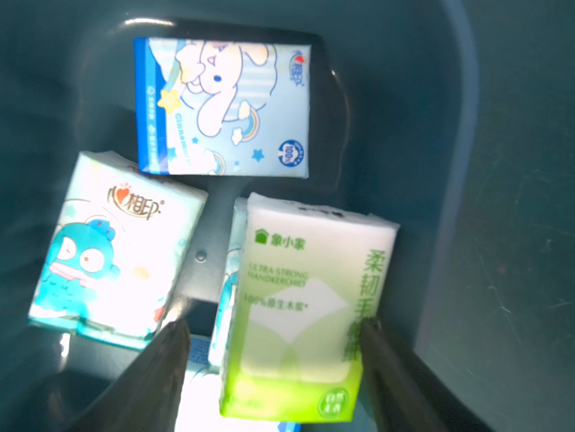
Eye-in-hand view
How much farther forward along the tool axis is the box seen at 455,129 than the fingertips? 2.2 centimeters forward.
Can you tell me how I should move the hand, sideways, vertically and forward or back, to get to the green pack seen at 303,292? 0.7 centimeters to the right, 2.2 centimeters up and 0.4 centimeters forward, relative to the hand.
lateral delta fingertips to the box seen at 455,129 For the box seen at 455,129: 5.5 centimeters to the right.
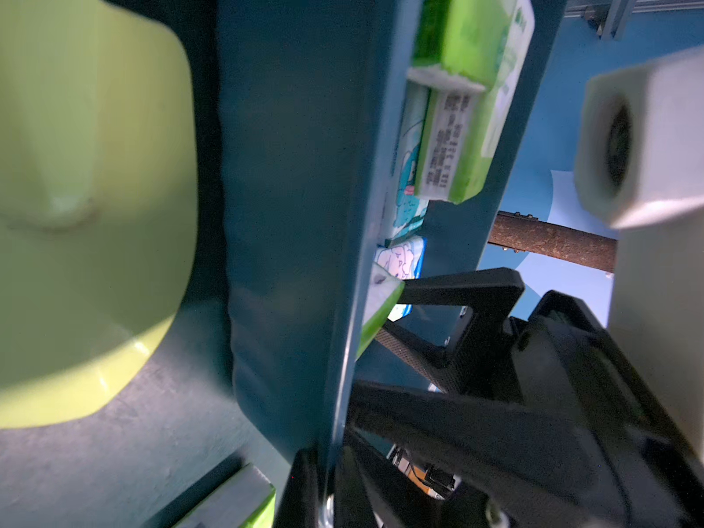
Can you tell me how I should move the hand, sideways, vertically and forward or back, to get to the yellow-green trowel seen at 50,206? 5.7 centimeters to the left, 7.4 centimeters up and 0.2 centimeters back, relative to the hand.
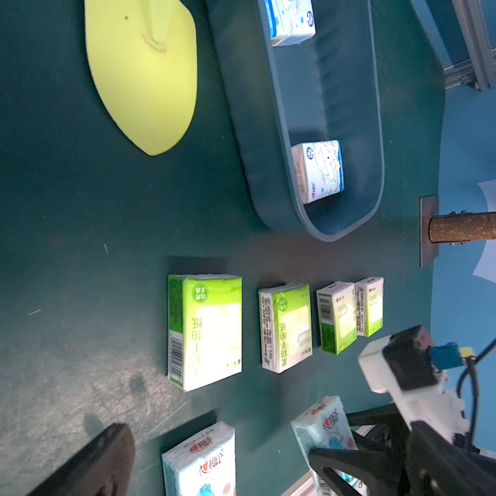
Can you tell me how I should move the hand, sideways, vertically and forward or back, to get to the blue-grey storage box seen at 373,107? 10.5 centimeters to the right, 9.5 centimeters up and 25.6 centimeters forward, relative to the hand.
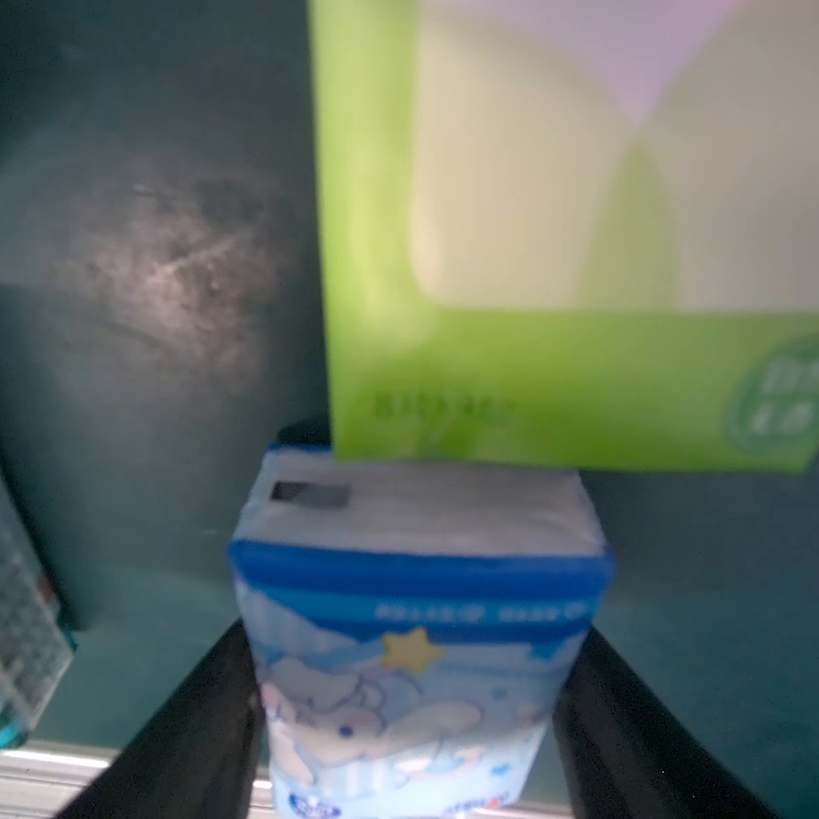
Can you tell me how I should move the hand, sideways, vertically and forward or back, to get to the glossy lime-green pack seen at 592,212? 1.3 centimeters to the right, 8.3 centimeters up and 1.8 centimeters back, relative to the hand.
